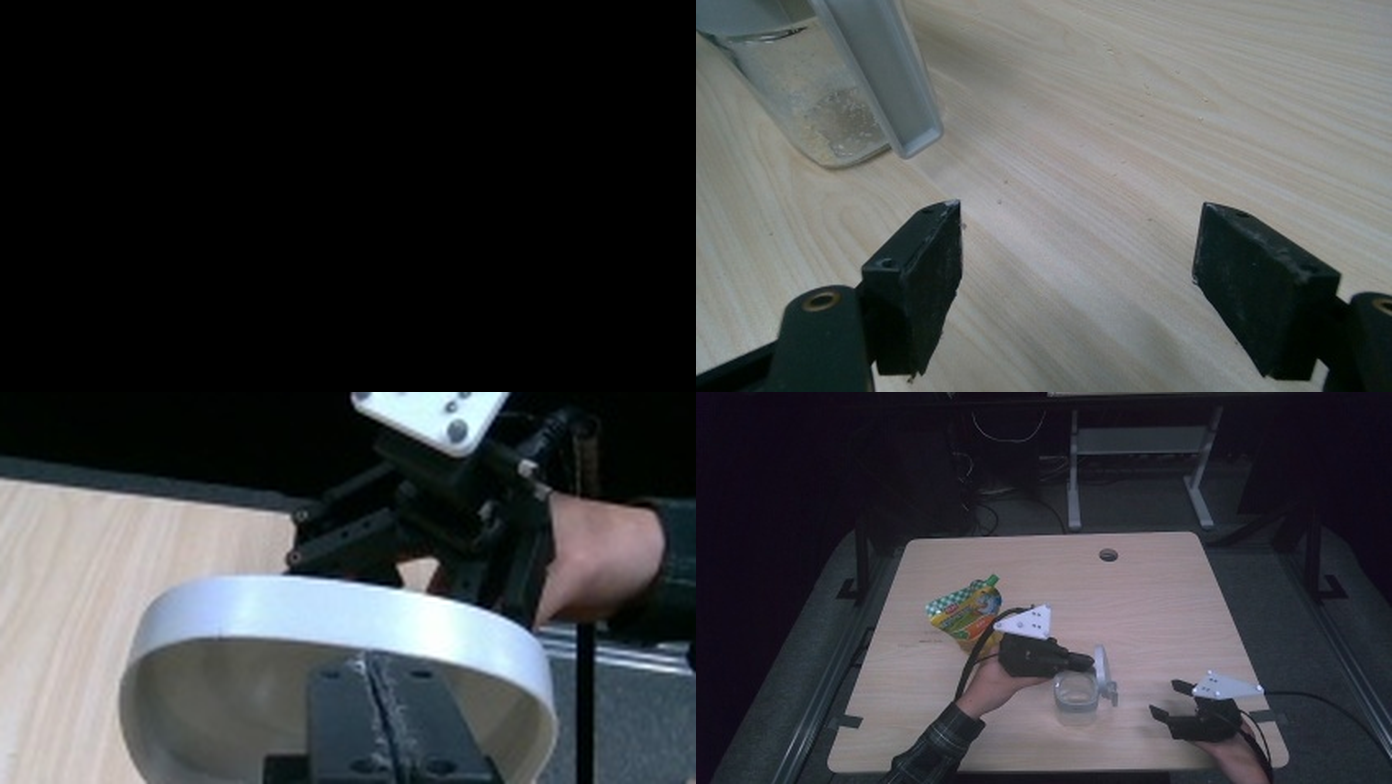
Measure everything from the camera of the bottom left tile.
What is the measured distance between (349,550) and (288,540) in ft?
0.504

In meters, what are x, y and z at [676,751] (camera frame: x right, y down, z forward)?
(0.566, 0.284, 1.285)

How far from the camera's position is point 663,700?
1387mm

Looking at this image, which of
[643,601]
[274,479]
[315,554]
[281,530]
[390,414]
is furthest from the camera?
[274,479]

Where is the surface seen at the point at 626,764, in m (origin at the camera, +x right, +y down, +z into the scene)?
(0.464, 0.298, 1.242)

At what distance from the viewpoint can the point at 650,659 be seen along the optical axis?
4.844 feet

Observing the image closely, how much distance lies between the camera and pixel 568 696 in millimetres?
1353

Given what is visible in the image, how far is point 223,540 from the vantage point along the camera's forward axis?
1.442 feet

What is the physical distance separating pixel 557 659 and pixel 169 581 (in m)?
1.156

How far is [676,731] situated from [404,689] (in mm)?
1366

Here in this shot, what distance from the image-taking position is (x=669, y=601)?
0.336 m

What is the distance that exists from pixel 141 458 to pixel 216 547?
3.157ft

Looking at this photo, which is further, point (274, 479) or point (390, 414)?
point (274, 479)

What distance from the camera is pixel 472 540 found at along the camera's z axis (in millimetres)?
280

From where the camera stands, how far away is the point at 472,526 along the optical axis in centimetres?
27.9

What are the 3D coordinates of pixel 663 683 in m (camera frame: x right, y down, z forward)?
(0.596, 0.184, 1.428)

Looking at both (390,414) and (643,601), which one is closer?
(390,414)

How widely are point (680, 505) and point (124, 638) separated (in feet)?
0.870

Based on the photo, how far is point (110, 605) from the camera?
37.7 cm

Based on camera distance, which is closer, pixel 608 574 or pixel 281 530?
pixel 608 574

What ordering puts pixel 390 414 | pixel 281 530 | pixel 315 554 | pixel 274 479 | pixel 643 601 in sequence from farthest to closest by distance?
pixel 274 479 > pixel 281 530 > pixel 643 601 > pixel 315 554 > pixel 390 414

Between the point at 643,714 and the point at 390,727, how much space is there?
1.378 meters

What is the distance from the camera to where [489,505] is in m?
0.277
